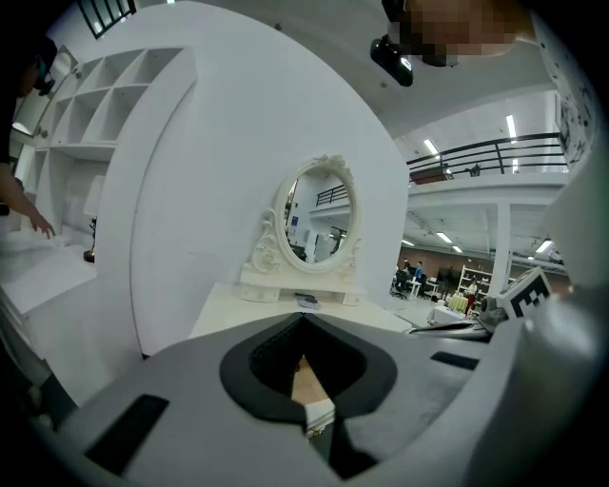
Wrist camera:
camera to the point at (401, 143) distance pls
12.9 feet
Check whether the distance from the camera to the point at (275, 266) exceeds 4 feet. Answer yes or no.
no
Check which of the point at (407, 236) and the point at (379, 321) is farther from the camera.
the point at (407, 236)
Distance of the point at (392, 121) from the lens?
10.0 feet
Please tell me the depth of the point at (233, 128) as seen from the camera.
2.0 feet
